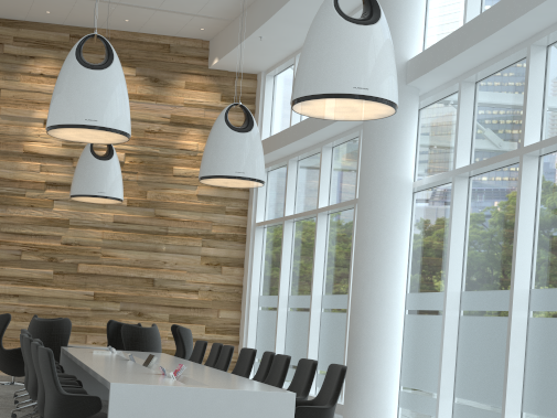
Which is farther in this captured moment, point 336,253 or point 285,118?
point 285,118

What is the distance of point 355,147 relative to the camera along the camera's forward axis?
1538cm

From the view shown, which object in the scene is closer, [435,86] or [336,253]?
[435,86]

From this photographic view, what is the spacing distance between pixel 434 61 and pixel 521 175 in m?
2.12

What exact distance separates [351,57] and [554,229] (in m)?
3.00

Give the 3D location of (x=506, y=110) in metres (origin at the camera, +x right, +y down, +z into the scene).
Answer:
(2.42, -1.02, 10.96)

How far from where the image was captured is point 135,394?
24.4ft

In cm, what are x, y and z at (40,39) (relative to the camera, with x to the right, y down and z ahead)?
(-454, -323, 1875)

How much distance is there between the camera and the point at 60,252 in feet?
60.4

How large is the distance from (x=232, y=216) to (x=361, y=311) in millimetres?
7537

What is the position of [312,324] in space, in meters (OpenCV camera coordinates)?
(0.56, 1.89, 15.97)

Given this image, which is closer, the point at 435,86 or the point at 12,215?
the point at 435,86

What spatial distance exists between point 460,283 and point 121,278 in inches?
347

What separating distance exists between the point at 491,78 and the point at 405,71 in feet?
4.25

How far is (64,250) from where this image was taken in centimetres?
1843

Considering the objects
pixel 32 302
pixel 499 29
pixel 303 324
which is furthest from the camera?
pixel 32 302

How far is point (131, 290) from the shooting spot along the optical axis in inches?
736

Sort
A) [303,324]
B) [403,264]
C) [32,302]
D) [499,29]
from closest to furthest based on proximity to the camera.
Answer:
[499,29]
[403,264]
[303,324]
[32,302]

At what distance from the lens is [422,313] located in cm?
1246

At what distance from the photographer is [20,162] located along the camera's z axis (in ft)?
60.4

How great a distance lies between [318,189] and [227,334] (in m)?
4.26

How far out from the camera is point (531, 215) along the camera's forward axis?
10.1 metres

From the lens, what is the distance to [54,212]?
728 inches
